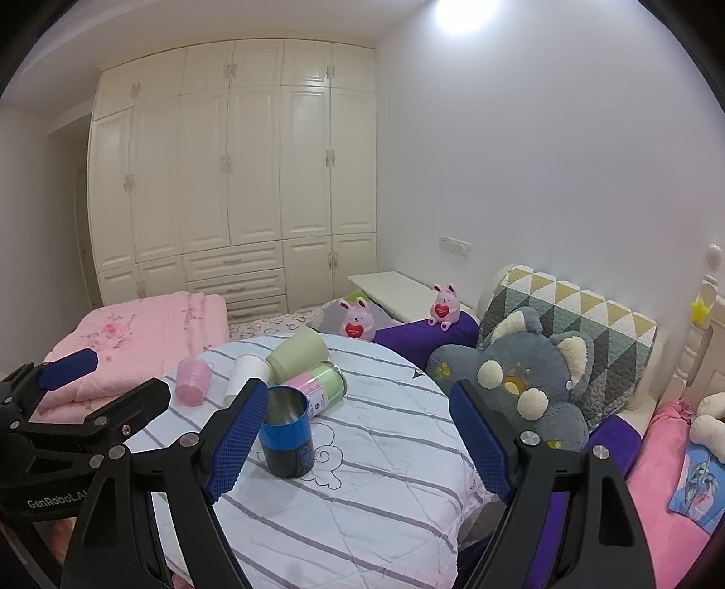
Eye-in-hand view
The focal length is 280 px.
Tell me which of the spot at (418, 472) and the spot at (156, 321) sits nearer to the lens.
It looks like the spot at (418, 472) is nearer.
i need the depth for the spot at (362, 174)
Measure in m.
The spot at (362, 174) sits about 2.07 meters away.
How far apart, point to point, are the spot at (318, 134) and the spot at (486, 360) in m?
1.95 meters or so.
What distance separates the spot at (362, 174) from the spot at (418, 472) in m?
Best guess: 2.20 meters.
